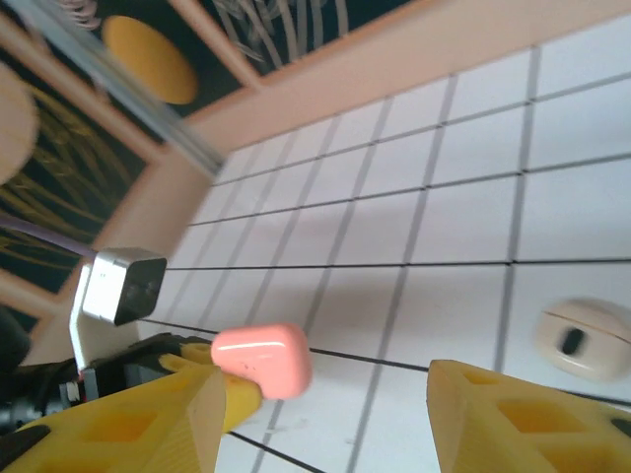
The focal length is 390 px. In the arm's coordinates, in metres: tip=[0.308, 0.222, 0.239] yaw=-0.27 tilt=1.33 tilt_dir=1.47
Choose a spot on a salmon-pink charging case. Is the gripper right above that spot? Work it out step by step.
Salmon-pink charging case: at (268, 355)
Spot straight below the gripper: below the image
Offset right in the image ≈ -0.083 m
Offset up in the image ≈ 0.069 m
Image right, in the arm's axes = (cos(yaw), sin(yaw)) = (cos(-0.27), sin(-0.27)) = (0.964, -0.267)
Image up, in the arm's axes = (-sin(yaw), cos(yaw)) = (0.267, 0.964)
Move = offset right × image right + offset up × image up = -0.083 × (0.964, -0.267) + 0.069 × (0.267, 0.964) = (-0.062, 0.089) m
New position = tip + move = (0.308, 0.222) + (-0.062, 0.089) = (0.246, 0.311) m
Length of the move = √((-0.062)² + 0.089²) = 0.108 m
Lined up (within 0.02 m)? 0.108 ≥ 0.02, so no
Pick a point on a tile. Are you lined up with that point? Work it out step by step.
Tile: at (448, 315)
Spot straight below the gripper: below the image
Offset right in the image ≈ -0.018 m
Offset up in the image ≈ 0.154 m
Image right, in the arm's axes = (cos(yaw), sin(yaw)) = (cos(-0.27), sin(-0.27)) = (0.964, -0.267)
Image up, in the arm's axes = (-sin(yaw), cos(yaw)) = (0.267, 0.964)
Move = offset right × image right + offset up × image up = -0.018 × (0.964, -0.267) + 0.154 × (0.267, 0.964) = (0.024, 0.153) m
New position = tip + move = (0.308, 0.222) + (0.024, 0.153) = (0.332, 0.375) m
Length of the move = √(0.024² + 0.153²) = 0.155 m
Lined up (within 0.02 m)? 0.155 ≥ 0.02, so no
